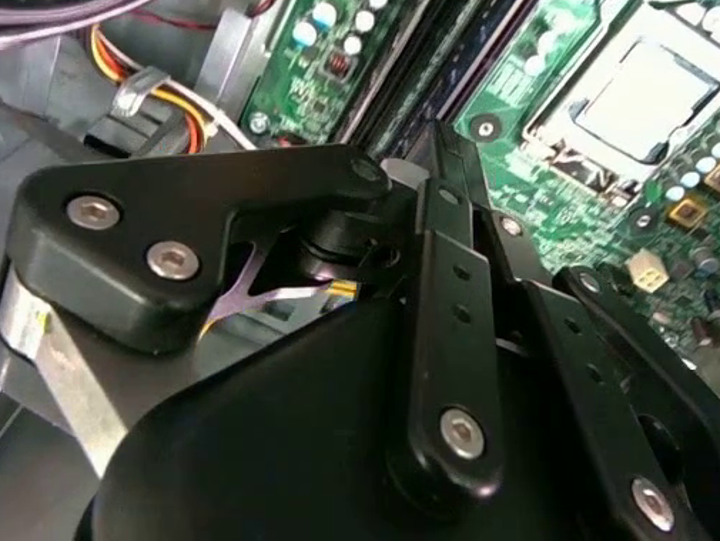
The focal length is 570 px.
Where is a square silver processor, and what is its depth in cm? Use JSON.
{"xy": [650, 77], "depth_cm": 18.6}
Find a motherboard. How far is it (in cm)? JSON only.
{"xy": [663, 120], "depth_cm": 19.3}
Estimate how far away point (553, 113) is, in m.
0.198
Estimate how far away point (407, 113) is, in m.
0.198
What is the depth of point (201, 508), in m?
0.052
